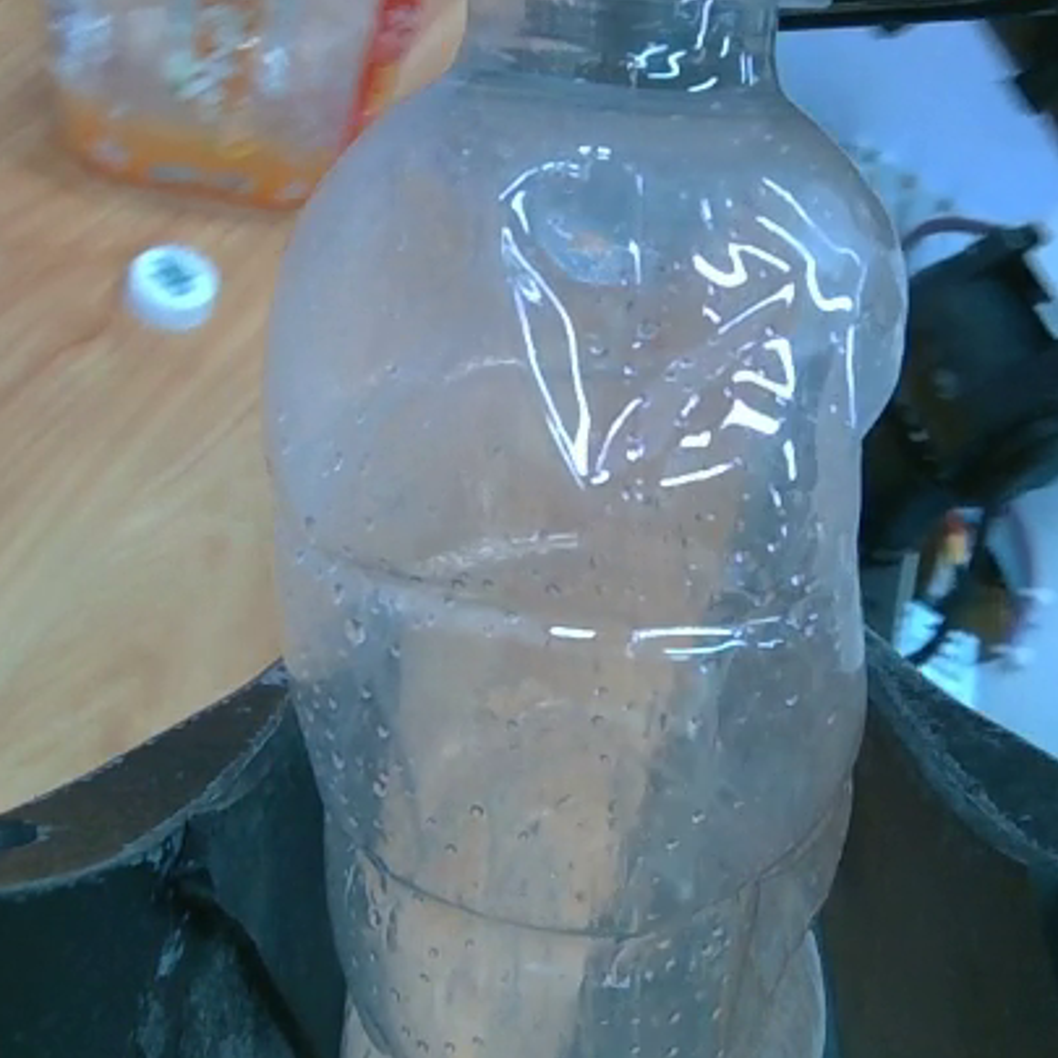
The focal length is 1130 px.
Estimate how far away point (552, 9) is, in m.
0.082
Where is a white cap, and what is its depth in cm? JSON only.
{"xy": [168, 272], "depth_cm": 41.1}
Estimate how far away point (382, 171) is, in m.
0.082
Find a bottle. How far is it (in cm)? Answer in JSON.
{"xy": [591, 291], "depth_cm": 8.0}
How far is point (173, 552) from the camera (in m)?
0.366
